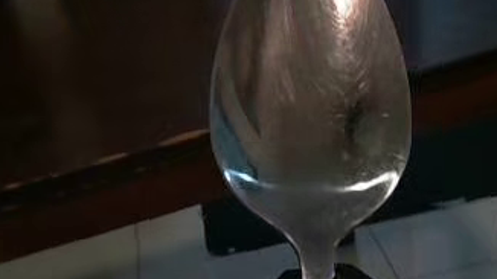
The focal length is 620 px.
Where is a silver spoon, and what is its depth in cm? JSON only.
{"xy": [310, 78], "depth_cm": 11.1}
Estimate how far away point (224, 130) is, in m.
0.121
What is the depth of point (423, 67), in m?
0.459
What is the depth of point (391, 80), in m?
0.116
